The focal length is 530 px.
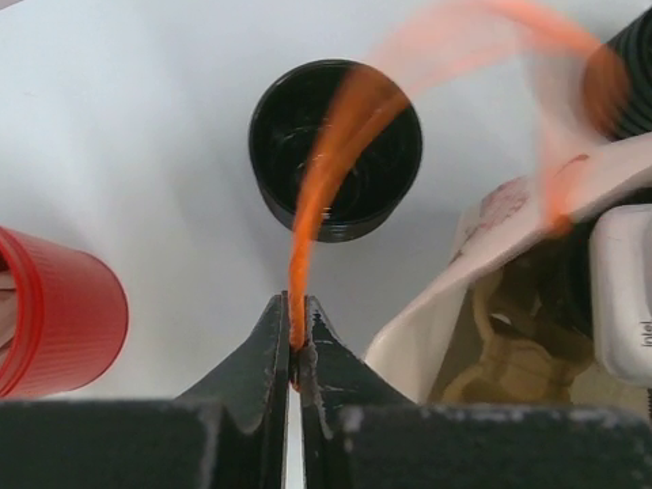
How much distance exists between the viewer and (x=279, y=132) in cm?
31.4

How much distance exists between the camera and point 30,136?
40.6 centimetres

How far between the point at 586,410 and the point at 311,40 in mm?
430

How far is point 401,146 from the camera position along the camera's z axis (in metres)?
0.293

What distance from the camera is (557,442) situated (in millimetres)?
33

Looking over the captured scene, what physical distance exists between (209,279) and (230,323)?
1.45 inches

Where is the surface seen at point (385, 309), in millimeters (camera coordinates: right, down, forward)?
(43, 48, 397)

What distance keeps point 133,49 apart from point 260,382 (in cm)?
40.8

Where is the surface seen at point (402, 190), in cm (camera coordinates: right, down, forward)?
(3.8, -2.7, 27.0)

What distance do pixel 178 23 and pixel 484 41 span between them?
24.8 centimetres

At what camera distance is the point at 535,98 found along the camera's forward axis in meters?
0.426

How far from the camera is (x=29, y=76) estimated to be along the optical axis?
0.414 metres

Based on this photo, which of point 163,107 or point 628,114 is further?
point 163,107

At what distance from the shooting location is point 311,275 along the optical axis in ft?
1.308

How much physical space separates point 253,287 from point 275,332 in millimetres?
288

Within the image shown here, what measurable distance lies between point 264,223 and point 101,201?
0.127m

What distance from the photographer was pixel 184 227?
1.314ft

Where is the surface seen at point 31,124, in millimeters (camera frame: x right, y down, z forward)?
(-234, -96, 408)

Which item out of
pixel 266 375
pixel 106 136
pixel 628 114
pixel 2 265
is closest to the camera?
pixel 266 375

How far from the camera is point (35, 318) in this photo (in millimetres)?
253

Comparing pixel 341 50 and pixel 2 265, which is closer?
pixel 2 265

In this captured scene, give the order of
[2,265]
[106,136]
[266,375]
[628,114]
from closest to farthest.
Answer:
[266,375]
[2,265]
[628,114]
[106,136]
